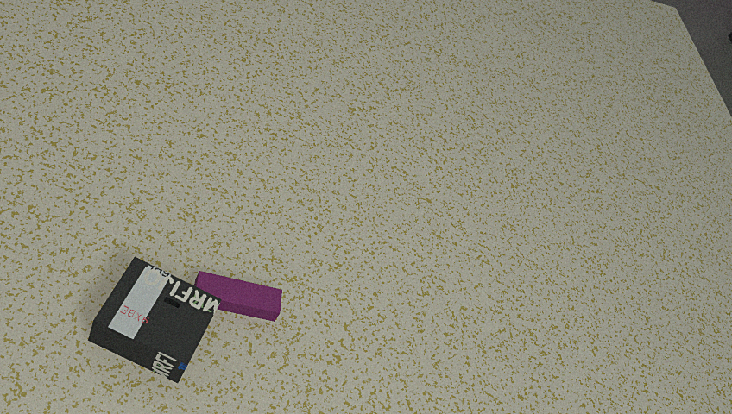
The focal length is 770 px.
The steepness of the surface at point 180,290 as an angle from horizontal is 0°.
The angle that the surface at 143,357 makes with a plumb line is 0°.
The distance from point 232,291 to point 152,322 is 0.075 meters.
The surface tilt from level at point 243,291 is 0°.
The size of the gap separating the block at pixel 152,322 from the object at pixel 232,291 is 0.004 meters.
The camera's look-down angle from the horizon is 47°.
